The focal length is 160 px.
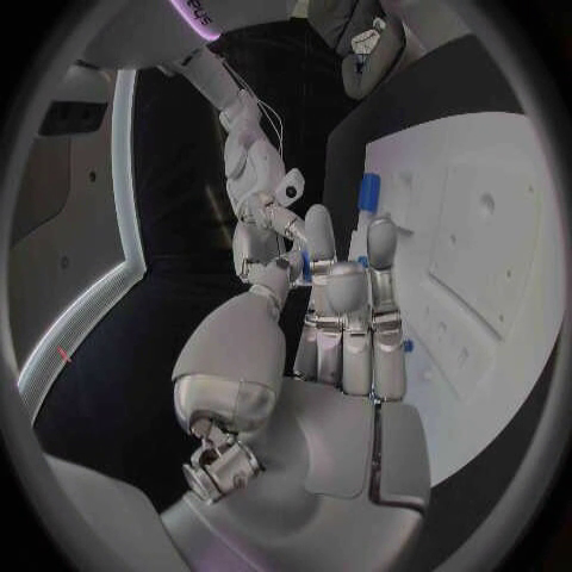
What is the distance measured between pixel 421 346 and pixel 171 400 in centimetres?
86.7

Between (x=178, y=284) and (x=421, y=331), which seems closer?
(x=421, y=331)

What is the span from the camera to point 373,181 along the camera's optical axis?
250mm

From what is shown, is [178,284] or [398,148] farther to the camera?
[178,284]

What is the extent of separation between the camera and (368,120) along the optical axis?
26.6cm

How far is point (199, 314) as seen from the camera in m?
1.006

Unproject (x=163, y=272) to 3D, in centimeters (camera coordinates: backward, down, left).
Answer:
(-140.3, -11.6, 132.3)

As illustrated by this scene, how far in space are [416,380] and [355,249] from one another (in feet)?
0.875

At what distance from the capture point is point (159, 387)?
55.9 cm

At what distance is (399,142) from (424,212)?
4.43 inches

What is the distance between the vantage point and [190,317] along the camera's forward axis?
96.9cm

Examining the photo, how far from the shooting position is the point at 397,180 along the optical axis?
19.5 cm

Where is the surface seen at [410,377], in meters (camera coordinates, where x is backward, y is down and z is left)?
(-0.191, 0.112, -0.187)

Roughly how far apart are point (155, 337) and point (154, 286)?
25.62 inches

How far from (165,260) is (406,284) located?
76.83 inches

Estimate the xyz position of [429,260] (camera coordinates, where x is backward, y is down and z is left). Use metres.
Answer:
(-0.160, -0.026, -0.181)

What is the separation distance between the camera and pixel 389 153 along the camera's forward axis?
0.218m

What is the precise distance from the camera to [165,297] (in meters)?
1.093

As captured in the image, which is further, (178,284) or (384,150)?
(178,284)

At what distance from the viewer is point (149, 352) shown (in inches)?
27.24
